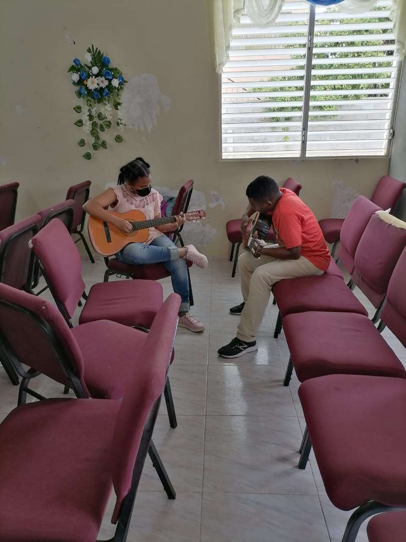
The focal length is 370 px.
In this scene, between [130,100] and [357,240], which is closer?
[357,240]

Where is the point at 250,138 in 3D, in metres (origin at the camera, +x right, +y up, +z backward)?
(0.45, 1.27, -3.54)

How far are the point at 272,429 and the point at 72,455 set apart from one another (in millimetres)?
1036

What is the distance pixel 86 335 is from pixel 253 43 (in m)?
2.89

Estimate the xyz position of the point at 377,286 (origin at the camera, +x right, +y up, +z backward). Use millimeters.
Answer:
(913, -83, -1936)

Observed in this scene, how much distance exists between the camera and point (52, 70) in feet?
11.3

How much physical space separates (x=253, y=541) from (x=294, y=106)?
3287 mm

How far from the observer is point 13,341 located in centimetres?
132

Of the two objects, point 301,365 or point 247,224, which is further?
point 247,224

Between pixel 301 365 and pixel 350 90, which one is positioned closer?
pixel 301 365

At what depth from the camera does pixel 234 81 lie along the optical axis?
3354 mm

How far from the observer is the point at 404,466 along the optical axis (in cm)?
106

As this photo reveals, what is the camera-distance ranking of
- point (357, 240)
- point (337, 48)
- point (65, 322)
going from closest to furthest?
point (65, 322) < point (357, 240) < point (337, 48)

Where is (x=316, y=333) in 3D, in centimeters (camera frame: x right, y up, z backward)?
(52, -29, -170)

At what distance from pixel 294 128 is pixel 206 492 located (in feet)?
10.2

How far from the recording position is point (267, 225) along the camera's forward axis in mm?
2490

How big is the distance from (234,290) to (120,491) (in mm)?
2394

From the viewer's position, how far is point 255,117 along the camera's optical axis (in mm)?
3453

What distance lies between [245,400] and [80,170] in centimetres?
287

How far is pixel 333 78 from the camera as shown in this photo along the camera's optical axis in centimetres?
329

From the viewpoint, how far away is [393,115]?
3.38 meters

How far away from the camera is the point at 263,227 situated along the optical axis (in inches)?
96.3

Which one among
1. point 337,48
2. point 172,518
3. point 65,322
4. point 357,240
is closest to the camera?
point 65,322
